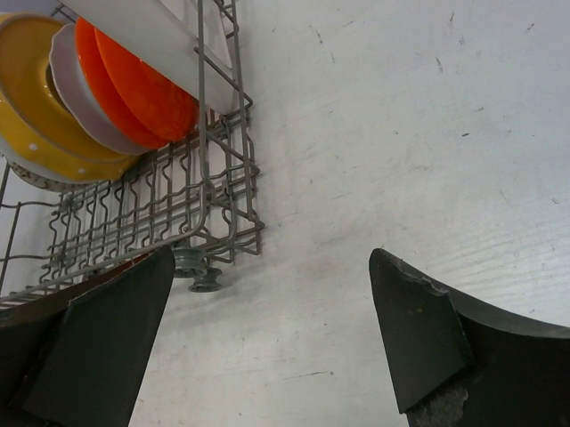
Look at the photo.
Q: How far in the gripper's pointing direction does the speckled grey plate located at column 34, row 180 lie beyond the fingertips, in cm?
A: 18.3 cm
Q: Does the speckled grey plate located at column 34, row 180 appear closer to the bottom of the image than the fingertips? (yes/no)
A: No
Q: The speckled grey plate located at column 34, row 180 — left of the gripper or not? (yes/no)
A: Yes
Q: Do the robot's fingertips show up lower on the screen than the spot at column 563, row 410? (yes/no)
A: No
